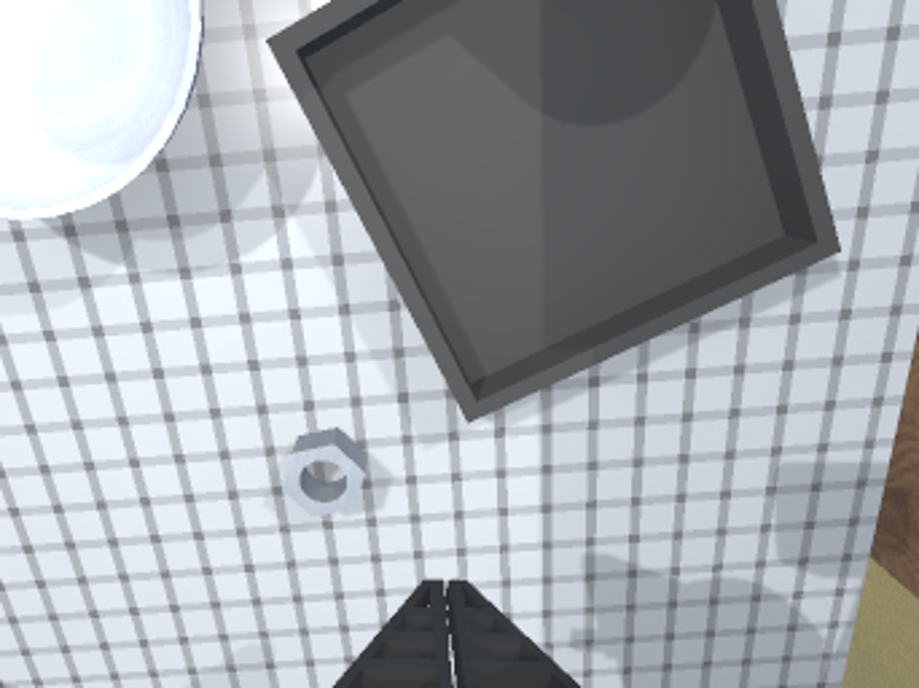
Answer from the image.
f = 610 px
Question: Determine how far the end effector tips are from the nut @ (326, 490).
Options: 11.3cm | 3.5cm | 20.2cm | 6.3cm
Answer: 11.3cm

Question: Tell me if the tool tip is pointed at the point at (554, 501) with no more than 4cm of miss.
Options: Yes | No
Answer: No

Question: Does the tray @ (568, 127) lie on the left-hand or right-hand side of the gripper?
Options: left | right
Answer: right

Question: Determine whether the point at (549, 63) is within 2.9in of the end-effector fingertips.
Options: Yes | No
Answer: No

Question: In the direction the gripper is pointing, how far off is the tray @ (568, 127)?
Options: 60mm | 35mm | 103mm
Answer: 103mm

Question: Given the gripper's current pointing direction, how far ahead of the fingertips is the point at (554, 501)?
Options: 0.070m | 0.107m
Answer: 0.107m

